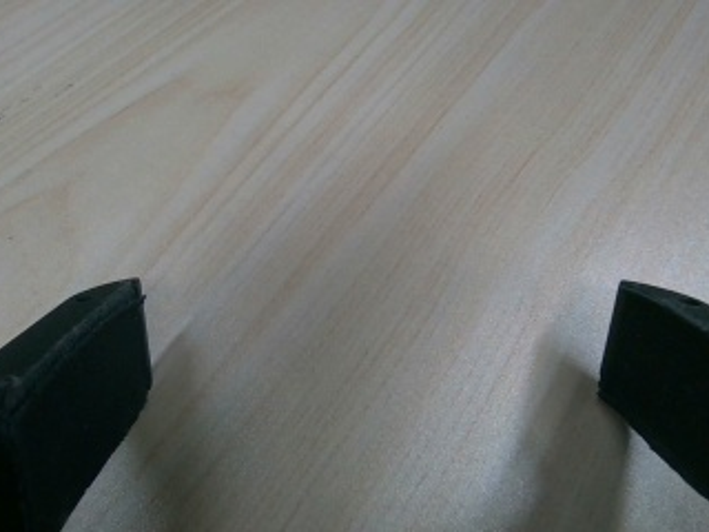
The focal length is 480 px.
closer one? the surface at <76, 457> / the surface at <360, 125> The surface at <76, 457>
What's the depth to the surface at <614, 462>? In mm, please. 100 millimetres
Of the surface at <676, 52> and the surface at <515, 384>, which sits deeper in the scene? The surface at <676, 52>
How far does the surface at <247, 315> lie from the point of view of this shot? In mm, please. 110 millimetres
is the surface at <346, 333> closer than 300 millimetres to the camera Yes
